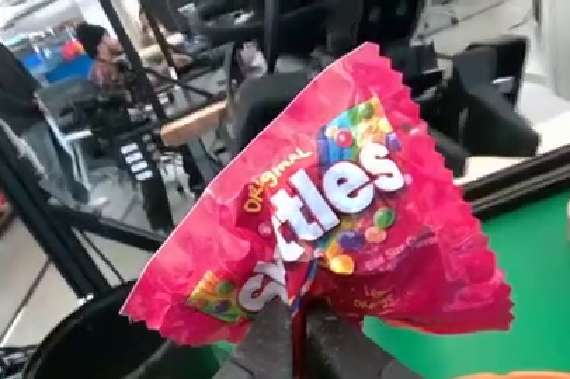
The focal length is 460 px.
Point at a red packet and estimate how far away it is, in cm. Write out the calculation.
Position in the image: (330, 218)
Opposite edges: (160, 331), (451, 177)
Size in the image = √((451 - 160)² + (331 - 177)²) = 329 px
Physical size ≈ 7.9 cm
Distance = focal length × physical size / size in the image = 460 × 7.9 / 329 = 11.0 cm
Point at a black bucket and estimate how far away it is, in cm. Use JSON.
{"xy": [105, 369], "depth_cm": 50.5}
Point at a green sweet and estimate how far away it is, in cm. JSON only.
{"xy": [383, 218], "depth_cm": 10.1}
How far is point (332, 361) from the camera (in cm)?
7.8
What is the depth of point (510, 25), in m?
3.607
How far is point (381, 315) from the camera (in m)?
0.109
